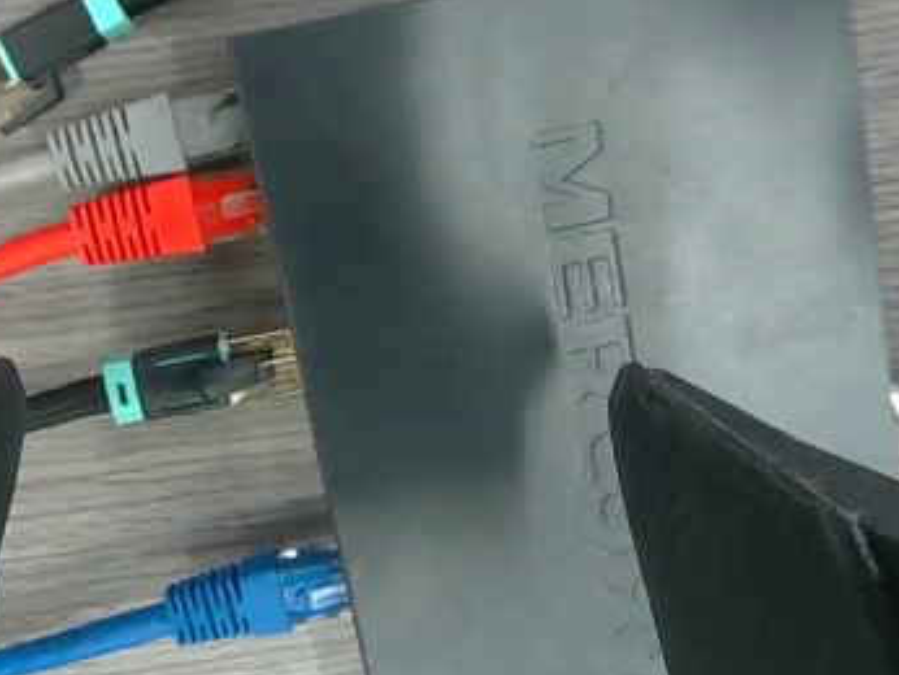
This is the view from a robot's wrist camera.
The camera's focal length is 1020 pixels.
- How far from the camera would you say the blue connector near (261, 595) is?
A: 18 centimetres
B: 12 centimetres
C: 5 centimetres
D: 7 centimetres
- A: 18 centimetres
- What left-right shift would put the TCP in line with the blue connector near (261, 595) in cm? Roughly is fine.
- 1 centimetre left.
